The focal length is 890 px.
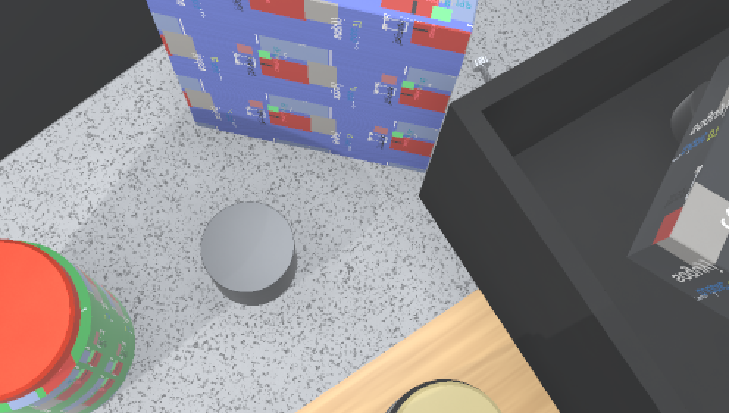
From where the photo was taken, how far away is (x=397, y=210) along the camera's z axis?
23.95 inches

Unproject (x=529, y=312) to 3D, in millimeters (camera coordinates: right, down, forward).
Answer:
(96, 61, 516)

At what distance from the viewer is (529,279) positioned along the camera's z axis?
0.483 metres

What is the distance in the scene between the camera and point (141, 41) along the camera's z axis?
34.91 inches

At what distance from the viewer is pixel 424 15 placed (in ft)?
1.342

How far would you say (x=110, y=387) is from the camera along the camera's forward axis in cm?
54.6

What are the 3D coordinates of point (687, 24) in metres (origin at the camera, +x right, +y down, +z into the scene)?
(0.206, -0.116, 0.550)

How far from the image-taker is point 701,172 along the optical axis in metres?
0.507

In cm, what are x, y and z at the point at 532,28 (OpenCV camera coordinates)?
(12.5, -13.2, 64.9)

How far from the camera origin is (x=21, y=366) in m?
0.441

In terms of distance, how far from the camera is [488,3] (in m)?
0.653

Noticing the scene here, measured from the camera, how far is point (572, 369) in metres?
0.501
